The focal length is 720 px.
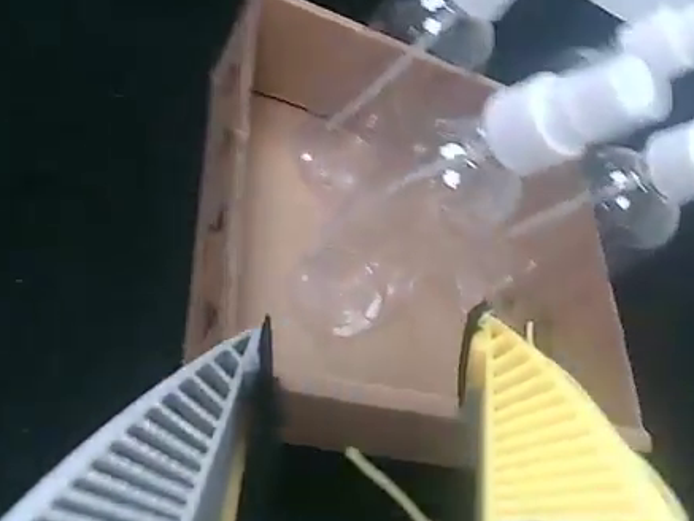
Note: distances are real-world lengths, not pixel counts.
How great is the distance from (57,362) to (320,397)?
3.25 inches

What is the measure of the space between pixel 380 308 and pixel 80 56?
0.154 meters

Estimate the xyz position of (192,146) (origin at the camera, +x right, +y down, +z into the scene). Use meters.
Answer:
(-0.061, -0.045, 0.284)

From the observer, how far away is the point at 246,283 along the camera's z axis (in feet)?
0.888

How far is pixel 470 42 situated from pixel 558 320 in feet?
0.422

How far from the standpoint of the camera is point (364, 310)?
11.39 inches

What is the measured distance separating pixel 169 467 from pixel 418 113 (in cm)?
22.8

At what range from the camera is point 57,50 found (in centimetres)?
27.3

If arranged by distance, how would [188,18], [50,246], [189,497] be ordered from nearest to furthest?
1. [189,497]
2. [50,246]
3. [188,18]

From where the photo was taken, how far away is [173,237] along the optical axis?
0.262 m

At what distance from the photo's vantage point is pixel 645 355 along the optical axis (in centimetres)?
36.0

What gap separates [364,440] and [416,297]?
0.267 feet

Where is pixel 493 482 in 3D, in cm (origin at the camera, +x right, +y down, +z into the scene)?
(1.8, 2.8, 9.3)

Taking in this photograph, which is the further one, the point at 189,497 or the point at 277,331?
the point at 277,331

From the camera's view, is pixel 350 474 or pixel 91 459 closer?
pixel 91 459

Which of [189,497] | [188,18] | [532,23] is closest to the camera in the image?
[189,497]

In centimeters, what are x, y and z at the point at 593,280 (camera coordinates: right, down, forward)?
(10.0, 0.8, 29.4)

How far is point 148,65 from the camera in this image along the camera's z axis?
291 mm

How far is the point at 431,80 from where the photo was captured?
0.893 feet

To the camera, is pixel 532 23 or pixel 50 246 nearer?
pixel 50 246

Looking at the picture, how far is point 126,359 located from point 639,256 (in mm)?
184

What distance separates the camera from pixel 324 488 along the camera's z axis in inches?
9.84

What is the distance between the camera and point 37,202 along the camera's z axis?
0.798ft
